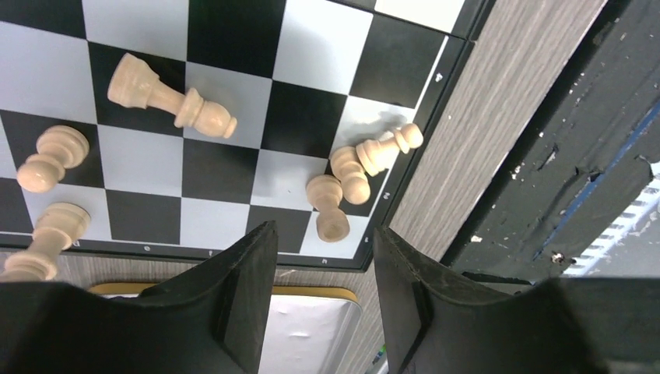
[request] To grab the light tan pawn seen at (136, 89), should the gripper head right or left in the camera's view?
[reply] left
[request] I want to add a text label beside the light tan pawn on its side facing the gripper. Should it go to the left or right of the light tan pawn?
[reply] right
